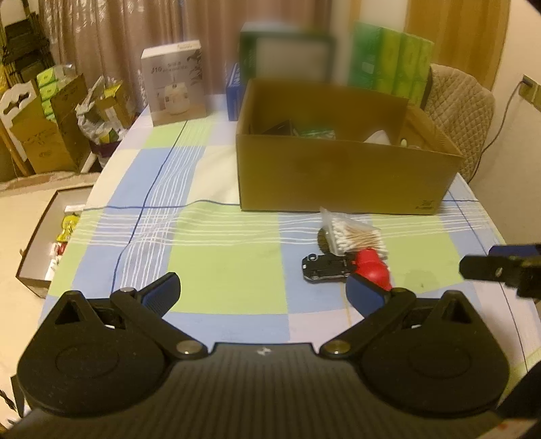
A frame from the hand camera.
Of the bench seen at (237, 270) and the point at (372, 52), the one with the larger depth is the point at (372, 52).
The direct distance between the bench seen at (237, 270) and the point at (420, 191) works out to 29 cm.
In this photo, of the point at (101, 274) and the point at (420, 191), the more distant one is the point at (420, 191).
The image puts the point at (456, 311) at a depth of 7 cm.
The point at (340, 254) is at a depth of 29 cm.
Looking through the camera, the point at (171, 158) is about 46 cm away.
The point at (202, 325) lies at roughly 25 cm from the camera.
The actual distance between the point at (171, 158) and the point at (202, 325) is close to 33 cm.
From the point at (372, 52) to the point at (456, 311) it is 58 cm.
